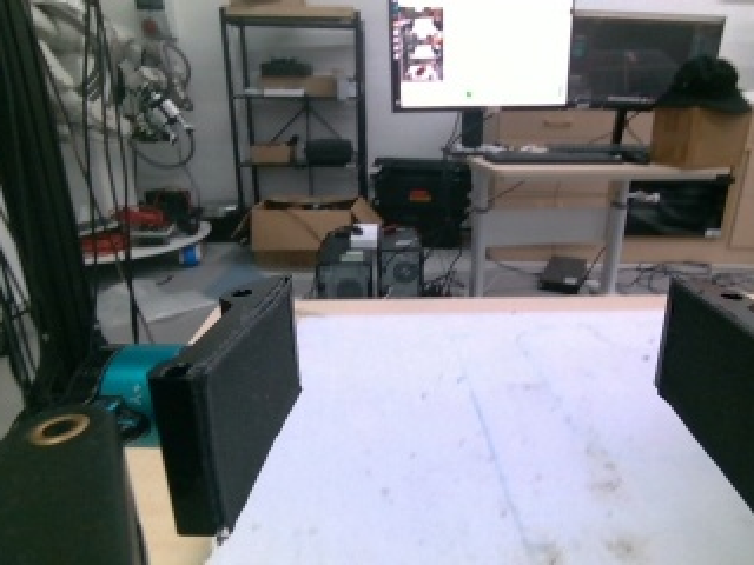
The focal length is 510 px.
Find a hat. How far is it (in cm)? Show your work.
Pixel: (705, 83)
Endpoints: (703, 108), (706, 58)
Apparent size = √((706 - 703)² + (108 - 58)²) = 50 px
True size ≈ 15.8 cm
Distance = focal length · true size / apparent size = 510 · 15.8 / 50 = 161.2 cm
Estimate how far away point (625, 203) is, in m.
2.008
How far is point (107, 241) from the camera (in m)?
2.407
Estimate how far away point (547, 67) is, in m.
1.765
